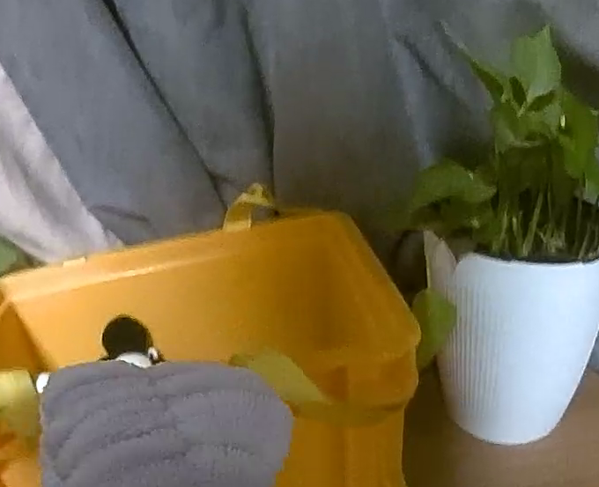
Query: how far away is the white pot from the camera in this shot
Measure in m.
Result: It's roughly 0.322m from the lens.
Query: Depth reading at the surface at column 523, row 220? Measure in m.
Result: 0.333m or so.
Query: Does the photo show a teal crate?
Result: Nope.
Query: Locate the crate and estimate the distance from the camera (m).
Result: column 349, row 423, 0.255m
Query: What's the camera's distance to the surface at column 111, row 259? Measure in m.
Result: Looks like 0.394m.
